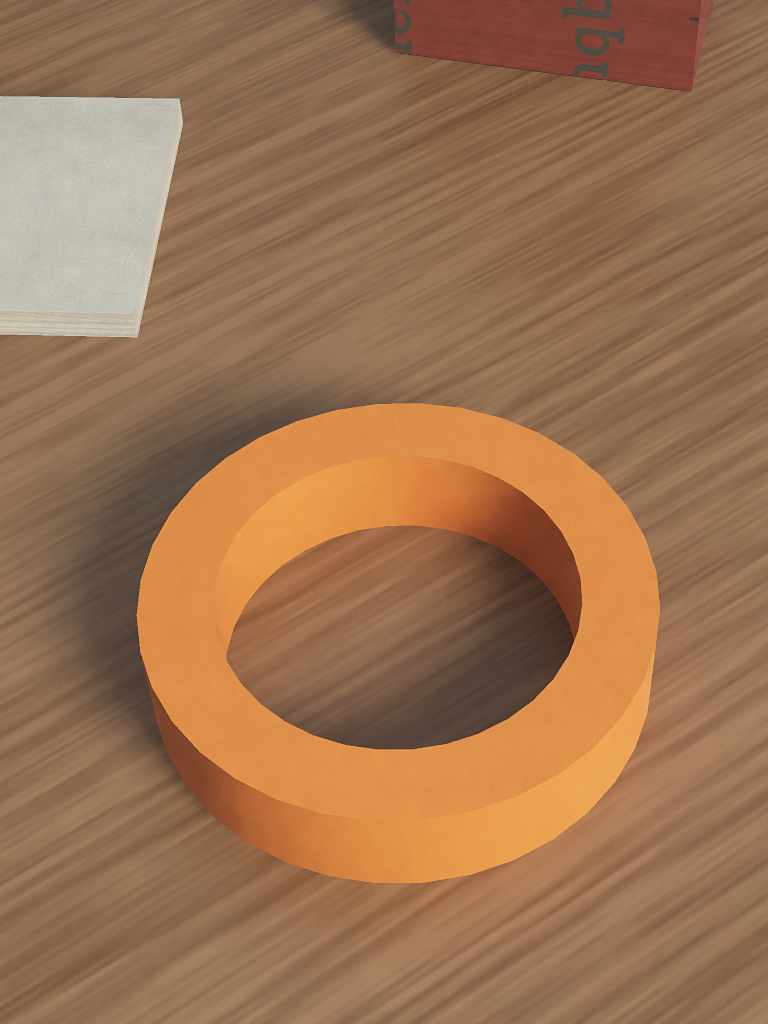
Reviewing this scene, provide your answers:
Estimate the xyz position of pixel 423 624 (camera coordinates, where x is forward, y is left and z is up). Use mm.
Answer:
(416, -9, -25)

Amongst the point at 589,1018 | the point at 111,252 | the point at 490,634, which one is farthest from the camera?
the point at 111,252

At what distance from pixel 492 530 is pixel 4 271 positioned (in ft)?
0.48

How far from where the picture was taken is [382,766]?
0.36 meters

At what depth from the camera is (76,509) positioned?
1.445ft

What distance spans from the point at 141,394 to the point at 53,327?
32 millimetres

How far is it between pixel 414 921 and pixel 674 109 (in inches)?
10.15

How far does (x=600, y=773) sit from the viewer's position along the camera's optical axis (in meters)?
0.38

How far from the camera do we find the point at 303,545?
1.406 feet

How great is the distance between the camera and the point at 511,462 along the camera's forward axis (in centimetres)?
41.3

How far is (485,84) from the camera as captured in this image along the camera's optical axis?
1.758 ft

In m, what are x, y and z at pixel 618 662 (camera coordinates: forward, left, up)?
(0.378, -0.047, -0.030)

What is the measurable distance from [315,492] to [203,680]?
0.06 m

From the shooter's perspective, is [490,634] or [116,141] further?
[116,141]

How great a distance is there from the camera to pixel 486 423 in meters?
0.42

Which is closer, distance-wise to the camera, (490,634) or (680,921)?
(680,921)

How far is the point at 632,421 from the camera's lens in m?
0.45

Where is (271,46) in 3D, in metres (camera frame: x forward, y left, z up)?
(0.551, 0.033, 0.135)

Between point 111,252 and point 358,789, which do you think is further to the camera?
point 111,252

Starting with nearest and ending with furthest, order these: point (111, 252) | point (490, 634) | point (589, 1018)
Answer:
point (589, 1018), point (490, 634), point (111, 252)

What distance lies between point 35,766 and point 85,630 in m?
0.04

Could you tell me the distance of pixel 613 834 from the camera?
38.0 cm

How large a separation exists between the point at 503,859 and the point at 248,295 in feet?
0.57
